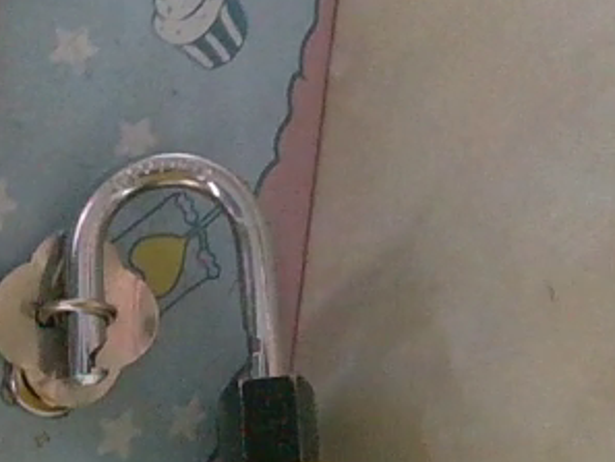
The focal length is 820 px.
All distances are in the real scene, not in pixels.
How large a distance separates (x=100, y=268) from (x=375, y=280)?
0.04m

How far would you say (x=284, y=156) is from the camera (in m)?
0.13

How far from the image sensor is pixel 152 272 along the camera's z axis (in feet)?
0.37

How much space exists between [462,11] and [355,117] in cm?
2.4

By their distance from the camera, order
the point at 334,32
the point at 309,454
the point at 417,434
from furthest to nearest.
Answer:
the point at 334,32, the point at 417,434, the point at 309,454

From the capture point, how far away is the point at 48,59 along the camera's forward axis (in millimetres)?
102

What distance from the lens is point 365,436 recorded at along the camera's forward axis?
0.12 metres

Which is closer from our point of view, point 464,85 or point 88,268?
point 88,268

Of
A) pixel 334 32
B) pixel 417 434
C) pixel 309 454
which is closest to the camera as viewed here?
pixel 309 454

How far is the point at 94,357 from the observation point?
9.7 centimetres

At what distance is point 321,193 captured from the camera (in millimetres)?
138

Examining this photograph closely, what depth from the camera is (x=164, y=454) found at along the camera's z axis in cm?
11.2

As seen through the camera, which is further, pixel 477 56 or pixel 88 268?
pixel 477 56

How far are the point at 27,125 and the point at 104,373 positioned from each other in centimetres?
3.2

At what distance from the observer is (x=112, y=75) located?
4.27 inches

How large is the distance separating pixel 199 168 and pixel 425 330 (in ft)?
0.13

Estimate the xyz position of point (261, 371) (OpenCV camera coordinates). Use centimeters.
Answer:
(-0.5, 1.7, 9.7)

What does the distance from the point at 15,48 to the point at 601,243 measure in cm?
7.6

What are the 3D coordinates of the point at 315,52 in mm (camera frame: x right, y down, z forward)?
(1, -30, 138)

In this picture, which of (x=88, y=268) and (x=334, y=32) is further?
(x=334, y=32)

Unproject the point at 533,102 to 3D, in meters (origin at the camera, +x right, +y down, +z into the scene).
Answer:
(0.031, -0.018, 0.112)

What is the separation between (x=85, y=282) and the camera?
97mm
